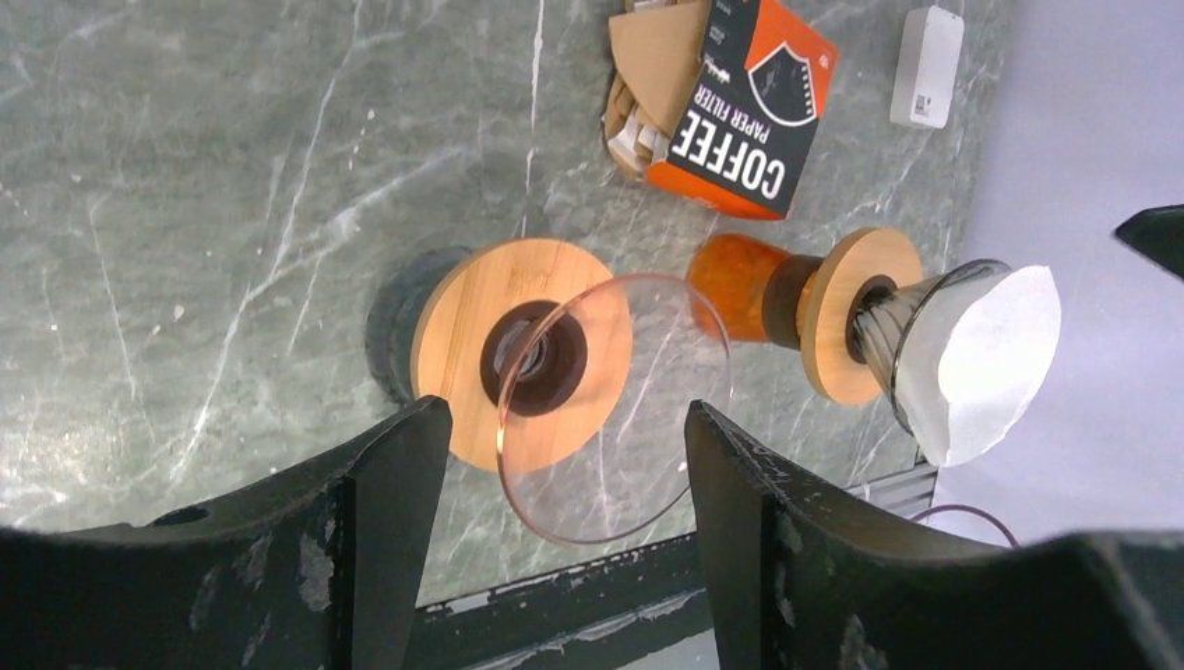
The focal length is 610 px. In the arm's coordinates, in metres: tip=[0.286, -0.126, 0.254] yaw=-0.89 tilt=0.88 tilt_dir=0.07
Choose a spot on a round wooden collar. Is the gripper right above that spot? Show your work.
Round wooden collar: at (873, 254)
Where the gripper would land: (337, 295)
Error right in the picture ~ 0.293 m
Error up in the picture ~ 0.024 m
Picture right, in the arm's axes = (cos(yaw), sin(yaw)) = (cos(-0.89), sin(-0.89)) = (0.629, -0.777)
Picture up, in the arm's axes = (-sin(yaw), cos(yaw)) = (0.777, 0.629)
Move = error right * picture right + error up * picture up = 0.293 * (0.629, -0.777) + 0.024 * (0.777, 0.629) = (0.203, -0.213) m
Target = tip + move = (0.286, -0.126) + (0.203, -0.213) = (0.489, -0.339) m
Length of the move = sqrt(0.203**2 + (-0.213)**2) = 0.294 m
Lined up (within 0.02 m)? 0.294 >= 0.02, so no
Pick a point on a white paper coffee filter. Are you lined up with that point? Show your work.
White paper coffee filter: at (985, 335)
Where the gripper would land: (337, 295)
Error right in the picture ~ 0.267 m
Error up in the picture ~ -0.012 m
Picture right, in the arm's axes = (cos(yaw), sin(yaw)) = (cos(-0.89), sin(-0.89)) = (0.629, -0.777)
Picture up, in the arm's axes = (-sin(yaw), cos(yaw)) = (0.777, 0.629)
Move = error right * picture right + error up * picture up = 0.267 * (0.629, -0.777) + (-0.012) * (0.777, 0.629) = (0.159, -0.215) m
Target = tip + move = (0.286, -0.126) + (0.159, -0.215) = (0.445, -0.341) m
Length of the move = sqrt(0.159**2 + (-0.215)**2) = 0.267 m
Lined up (within 0.02 m)? 0.267 >= 0.02, so no
